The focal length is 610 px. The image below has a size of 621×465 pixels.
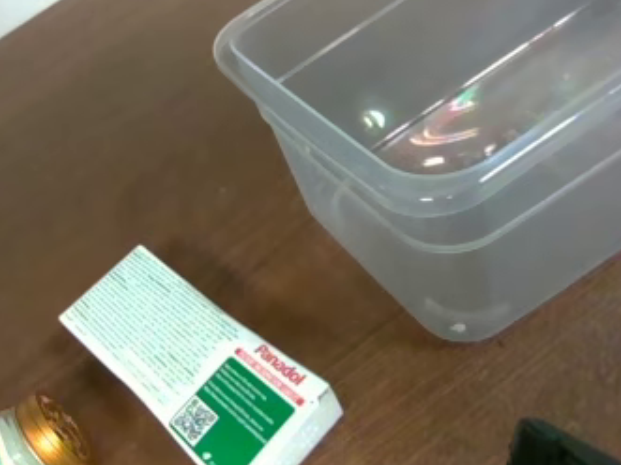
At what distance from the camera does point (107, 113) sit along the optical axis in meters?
0.408

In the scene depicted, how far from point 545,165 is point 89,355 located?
209 mm

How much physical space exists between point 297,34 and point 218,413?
0.161 metres

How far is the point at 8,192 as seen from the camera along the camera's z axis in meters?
0.380

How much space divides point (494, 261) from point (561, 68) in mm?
159

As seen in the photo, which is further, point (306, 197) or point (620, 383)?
point (306, 197)

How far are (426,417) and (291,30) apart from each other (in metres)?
0.164

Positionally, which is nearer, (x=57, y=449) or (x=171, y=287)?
(x=57, y=449)

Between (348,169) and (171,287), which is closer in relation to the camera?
(348,169)

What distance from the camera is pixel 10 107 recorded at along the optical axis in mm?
453

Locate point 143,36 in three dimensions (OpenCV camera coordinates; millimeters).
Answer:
(-131, -154, 464)

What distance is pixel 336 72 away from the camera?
0.287 m

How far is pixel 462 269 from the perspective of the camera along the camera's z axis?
20.5cm

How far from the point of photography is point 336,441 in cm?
22.6

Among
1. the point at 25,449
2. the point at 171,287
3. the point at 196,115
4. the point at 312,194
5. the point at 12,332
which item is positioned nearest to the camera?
the point at 25,449

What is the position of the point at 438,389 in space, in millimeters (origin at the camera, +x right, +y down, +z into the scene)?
(45, 57, 230)

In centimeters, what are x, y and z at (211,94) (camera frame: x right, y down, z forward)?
(-6.5, -8.9, 38.8)

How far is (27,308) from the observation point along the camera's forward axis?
12.15 inches

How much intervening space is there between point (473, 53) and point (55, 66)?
1.079 ft

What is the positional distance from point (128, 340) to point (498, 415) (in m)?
0.140

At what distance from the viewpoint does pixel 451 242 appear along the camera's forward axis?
0.635ft

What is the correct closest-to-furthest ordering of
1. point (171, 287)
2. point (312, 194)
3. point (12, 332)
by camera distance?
point (171, 287) → point (312, 194) → point (12, 332)

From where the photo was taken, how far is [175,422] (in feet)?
0.698
